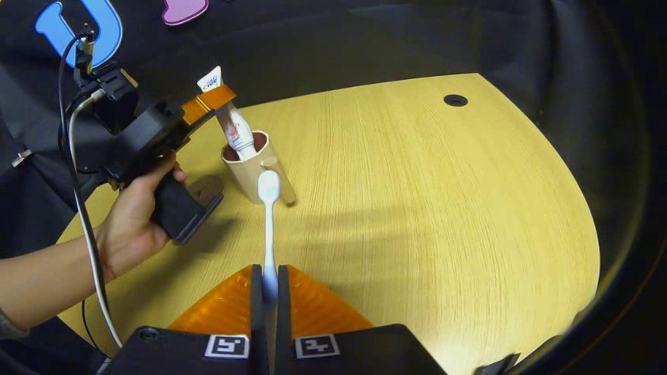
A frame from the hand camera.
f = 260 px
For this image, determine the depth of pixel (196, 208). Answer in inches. ~8.6 in.
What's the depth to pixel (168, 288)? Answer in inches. ~11.2 in.
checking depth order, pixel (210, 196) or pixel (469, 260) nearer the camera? Pixel (469, 260).
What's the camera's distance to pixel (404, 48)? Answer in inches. ~19.1 in.
